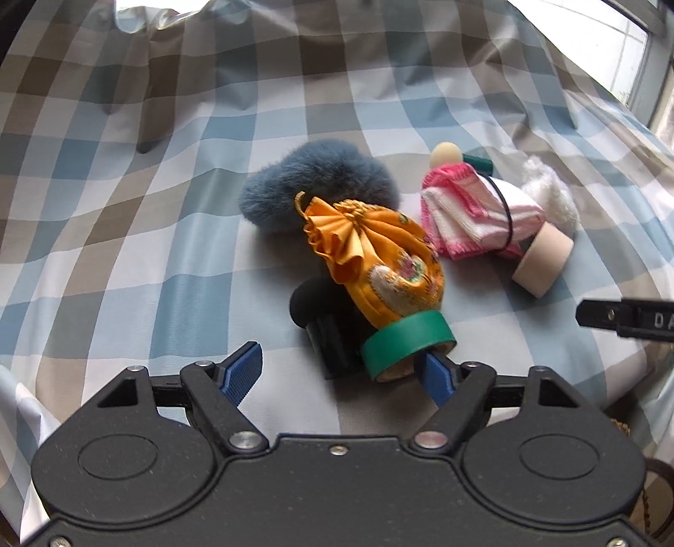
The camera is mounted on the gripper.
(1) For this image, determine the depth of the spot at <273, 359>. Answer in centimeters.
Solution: 17.9 cm
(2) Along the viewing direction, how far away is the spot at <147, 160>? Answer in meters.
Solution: 0.336 m
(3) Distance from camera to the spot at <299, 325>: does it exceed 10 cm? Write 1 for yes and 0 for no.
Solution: 1
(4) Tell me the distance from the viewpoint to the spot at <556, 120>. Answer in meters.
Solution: 0.363 m
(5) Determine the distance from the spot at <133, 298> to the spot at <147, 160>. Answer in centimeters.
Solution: 22.9 cm
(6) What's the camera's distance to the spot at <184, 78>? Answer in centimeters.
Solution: 34.0 cm
